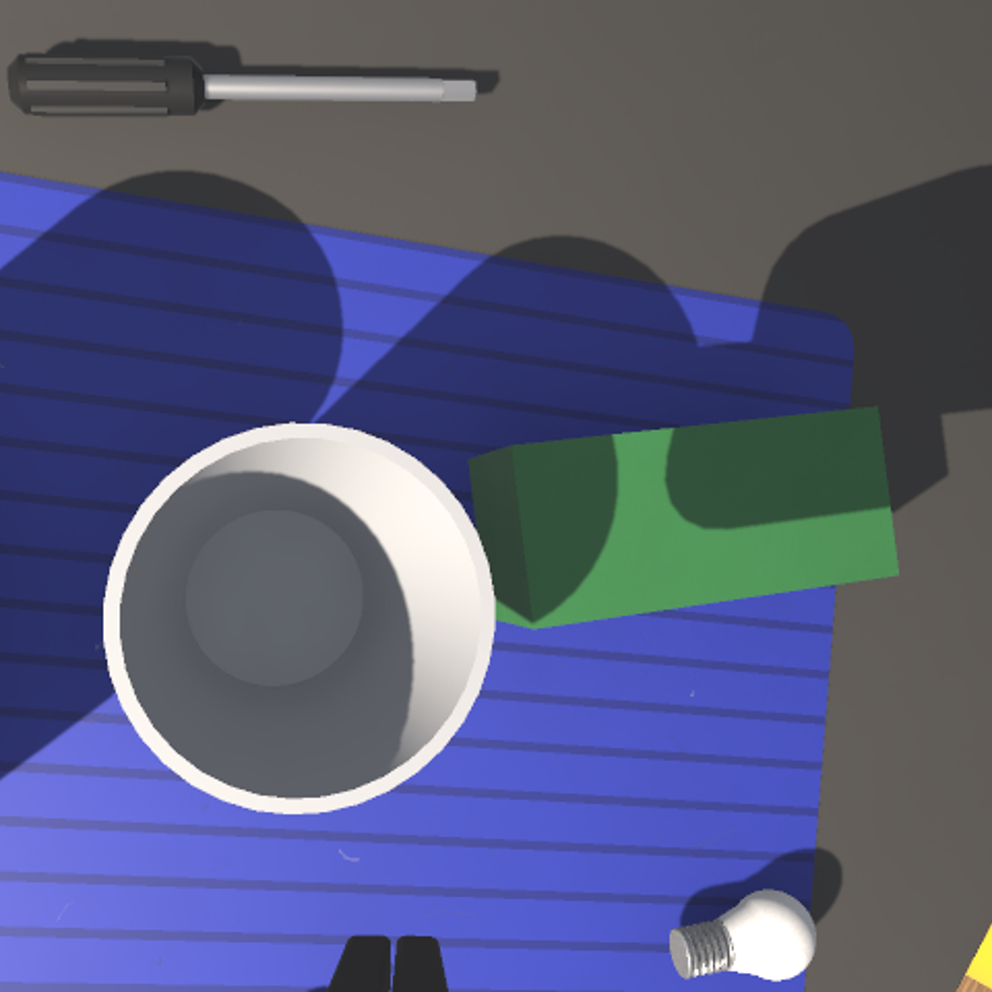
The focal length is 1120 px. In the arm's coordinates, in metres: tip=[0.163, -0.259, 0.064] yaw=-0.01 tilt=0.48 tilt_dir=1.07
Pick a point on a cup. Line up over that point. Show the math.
Cup: at (298, 618)
Where the gripper would land: (294, 751)
Gap right in the picture ≈ 0.001 m
Gap up in the picture ≈ 0.037 m
Picture right, in the arm's axes = (cos(yaw), sin(yaw)) = (cos(-0.01), sin(-0.01)) = (1.000, -0.010)
Picture up, in the arm's axes = (-sin(yaw), cos(yaw)) = (0.010, 1.000)
Move = gap right × picture right + gap up × picture up = 0.001 × (1.000, -0.010) + 0.037 × (0.010, 1.000) = (0.001, 0.037) m
New position = tip + move = (0.163, -0.259) + (0.001, 0.037) = (0.164, -0.222) m
Length of the move = √(0.001² + 0.037²) = 0.037 m
Lined up before moving (within 0.02 m)? 0.037 ≥ 0.02, so no
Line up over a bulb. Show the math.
Bulb: at (749, 939)
Where the gripper would land: (294, 751)
Gap right in the picture ≈ 0.126 m
Gap up in the picture ≈ -0.054 m
Picture right, in the arm's axes = (cos(yaw), sin(yaw)) = (cos(-0.01), sin(-0.01)) = (1.000, -0.010)
Picture up, in the arm's axes = (-sin(yaw), cos(yaw)) = (0.010, 1.000)
Move = gap right × picture right + gap up × picture up = 0.126 × (1.000, -0.010) + (-0.054) × (0.010, 1.000) = (0.125, -0.055) m
New position = tip + move = (0.163, -0.259) + (0.125, -0.055) = (0.288, -0.314) m
Length of the move = √(0.125² + (-0.055)²) = 0.137 m
Lined up before moving (within 0.02 m)? 0.137 ≥ 0.02, so no
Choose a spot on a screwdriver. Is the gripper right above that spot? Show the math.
Screwdriver: at (189, 85)
Where the gripper would land: (294, 751)
Gap right in the picture ≈ -0.031 m
Gap up in the picture ≈ 0.177 m
Picture right, in the arm's axes = (cos(yaw), sin(yaw)) = (cos(-0.01), sin(-0.01)) = (1.000, -0.010)
Picture up, in the arm's axes = (-sin(yaw), cos(yaw)) = (0.010, 1.000)
Move = gap right × picture right + gap up × picture up = -0.031 × (1.000, -0.010) + 0.177 × (0.010, 1.000) = (-0.029, 0.177) m
New position = tip + move = (0.163, -0.259) + (-0.029, 0.177) = (0.134, -0.082) m
Length of the move = √((-0.029)² + 0.177²) = 0.179 m
Lined up (within 0.02 m)? 0.179 ≥ 0.02, so no
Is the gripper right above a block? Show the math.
Block: at (683, 515)
Where the gripper would land: (294, 751)
Gap right in the picture ≈ 0.094 m
Gap up in the picture ≈ 0.065 m
Picture right, in the arm's axes = (cos(yaw), sin(yaw)) = (cos(-0.01), sin(-0.01)) = (1.000, -0.010)
Picture up, in the arm's axes = (-sin(yaw), cos(yaw)) = (0.010, 1.000)
Move = gap right × picture right + gap up × picture up = 0.094 × (1.000, -0.010) + 0.065 × (0.010, 1.000) = (0.095, 0.064) m
New position = tip + move = (0.163, -0.259) + (0.095, 0.064) = (0.258, -0.195) m
Length of the move = √(0.095² + 0.064²) = 0.115 m
Lined up (within 0.02 m)? 0.115 ≥ 0.02, so no
